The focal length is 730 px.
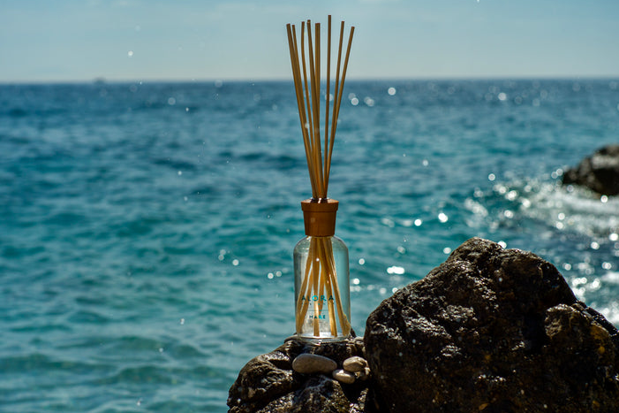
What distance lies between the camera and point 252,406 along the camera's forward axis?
2516 millimetres

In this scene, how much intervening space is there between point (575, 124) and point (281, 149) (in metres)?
14.6

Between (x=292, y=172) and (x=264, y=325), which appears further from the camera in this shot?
(x=292, y=172)

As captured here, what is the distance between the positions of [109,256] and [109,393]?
12.8 ft

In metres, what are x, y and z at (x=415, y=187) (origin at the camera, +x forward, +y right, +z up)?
(13.13, 1.90, 0.34)

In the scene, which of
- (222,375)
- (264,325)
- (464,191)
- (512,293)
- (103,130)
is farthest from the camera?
(103,130)

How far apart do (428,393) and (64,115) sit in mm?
29816

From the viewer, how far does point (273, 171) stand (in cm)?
1476

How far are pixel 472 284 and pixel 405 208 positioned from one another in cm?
893

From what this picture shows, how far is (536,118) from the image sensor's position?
30.3m

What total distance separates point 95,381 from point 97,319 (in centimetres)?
137

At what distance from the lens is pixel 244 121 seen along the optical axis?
26.9 meters

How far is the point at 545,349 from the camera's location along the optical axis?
85.0 inches

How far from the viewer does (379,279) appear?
7654 millimetres

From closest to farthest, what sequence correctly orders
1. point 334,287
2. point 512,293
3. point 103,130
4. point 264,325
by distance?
1. point 512,293
2. point 334,287
3. point 264,325
4. point 103,130

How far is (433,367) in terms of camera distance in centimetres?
220

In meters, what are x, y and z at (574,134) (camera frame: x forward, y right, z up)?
(23.65, 8.51, 2.29)

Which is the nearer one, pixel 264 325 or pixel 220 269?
pixel 264 325

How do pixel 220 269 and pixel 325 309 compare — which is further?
pixel 220 269

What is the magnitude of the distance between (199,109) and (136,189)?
79.5 ft

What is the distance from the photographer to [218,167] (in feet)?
50.3

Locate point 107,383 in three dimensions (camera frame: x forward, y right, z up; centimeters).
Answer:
(531, -149, -130)

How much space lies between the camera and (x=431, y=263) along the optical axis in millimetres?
8442
